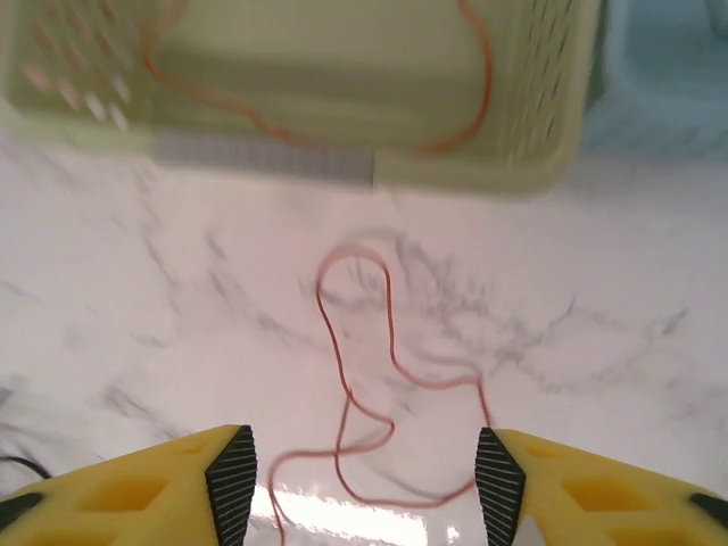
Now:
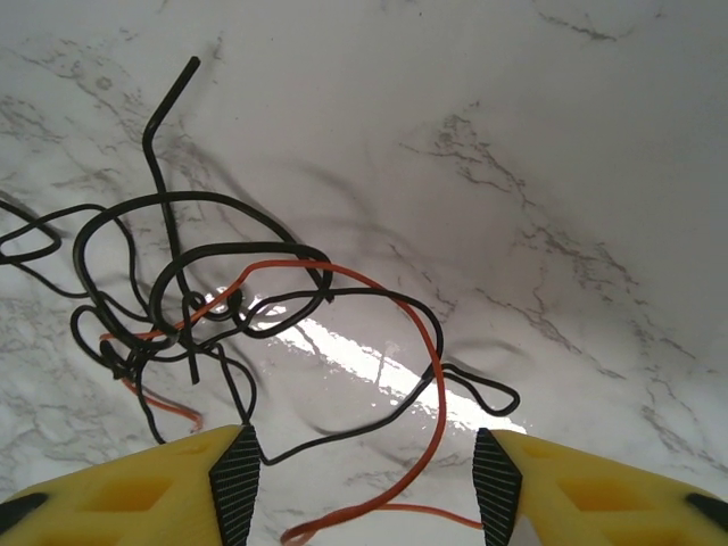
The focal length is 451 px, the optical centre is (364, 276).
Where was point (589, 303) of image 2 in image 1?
hidden
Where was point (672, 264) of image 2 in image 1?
hidden
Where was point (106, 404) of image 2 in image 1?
out of view
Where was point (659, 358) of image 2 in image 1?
hidden
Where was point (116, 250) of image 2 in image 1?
out of view
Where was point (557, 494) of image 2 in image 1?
on the gripper
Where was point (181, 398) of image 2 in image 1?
out of view
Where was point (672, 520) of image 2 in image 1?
on the gripper
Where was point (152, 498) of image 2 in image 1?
on the gripper
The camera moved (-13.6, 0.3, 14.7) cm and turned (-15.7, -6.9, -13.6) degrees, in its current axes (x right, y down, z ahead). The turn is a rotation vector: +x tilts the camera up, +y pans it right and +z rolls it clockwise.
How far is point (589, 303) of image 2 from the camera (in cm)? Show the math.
In image 1: hidden, so can't triangulate
Depth: about 12.2 cm
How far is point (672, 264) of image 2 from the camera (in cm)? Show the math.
In image 1: hidden, so can't triangulate
Depth: about 11.5 cm
